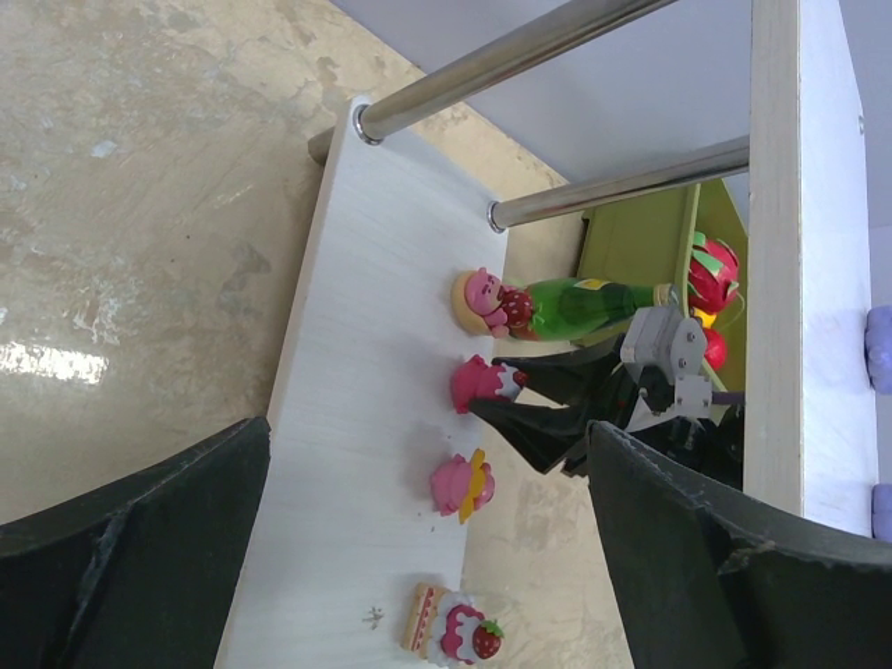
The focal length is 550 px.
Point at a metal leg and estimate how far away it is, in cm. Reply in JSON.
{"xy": [521, 48], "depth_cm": 31.8}
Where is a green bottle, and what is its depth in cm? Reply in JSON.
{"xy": [572, 307], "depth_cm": 56.5}
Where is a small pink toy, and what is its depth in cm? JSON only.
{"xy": [463, 487], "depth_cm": 41.6}
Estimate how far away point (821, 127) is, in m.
0.218
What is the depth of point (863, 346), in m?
0.280
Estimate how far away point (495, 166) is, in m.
0.629
